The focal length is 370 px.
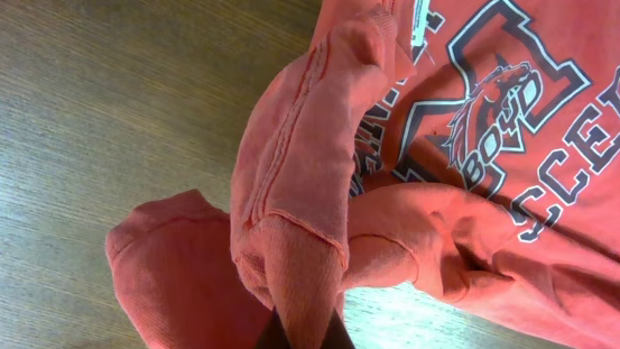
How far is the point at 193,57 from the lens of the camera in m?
0.228

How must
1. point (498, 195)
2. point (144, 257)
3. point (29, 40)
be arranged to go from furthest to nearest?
point (498, 195) → point (29, 40) → point (144, 257)

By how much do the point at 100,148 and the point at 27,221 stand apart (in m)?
0.071

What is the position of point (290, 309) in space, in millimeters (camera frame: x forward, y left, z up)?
(79, 4, -30)

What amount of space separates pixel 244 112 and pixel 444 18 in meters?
0.141

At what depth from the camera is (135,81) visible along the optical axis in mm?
226

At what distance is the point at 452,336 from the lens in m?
0.324

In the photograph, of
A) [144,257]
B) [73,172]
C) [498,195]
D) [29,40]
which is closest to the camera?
[144,257]

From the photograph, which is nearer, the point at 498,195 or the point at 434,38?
the point at 434,38

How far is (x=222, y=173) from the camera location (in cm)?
24.9

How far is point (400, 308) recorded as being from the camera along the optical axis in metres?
0.306

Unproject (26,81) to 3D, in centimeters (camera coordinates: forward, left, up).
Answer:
(21.6, 17.0, 5.6)

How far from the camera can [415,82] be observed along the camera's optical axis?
237mm

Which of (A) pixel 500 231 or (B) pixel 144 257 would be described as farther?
(A) pixel 500 231

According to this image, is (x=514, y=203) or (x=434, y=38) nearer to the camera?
(x=434, y=38)

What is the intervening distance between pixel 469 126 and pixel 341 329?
0.698 feet

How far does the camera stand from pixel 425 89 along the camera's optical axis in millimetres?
238

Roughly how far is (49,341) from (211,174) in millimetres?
176

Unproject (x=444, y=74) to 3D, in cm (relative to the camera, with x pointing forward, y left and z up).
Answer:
(23.8, -8.7, 6.5)

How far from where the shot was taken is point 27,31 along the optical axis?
21.0 centimetres

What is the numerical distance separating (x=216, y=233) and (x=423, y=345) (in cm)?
25.5

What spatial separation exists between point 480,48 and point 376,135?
0.291 ft

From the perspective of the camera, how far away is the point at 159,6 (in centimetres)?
21.7
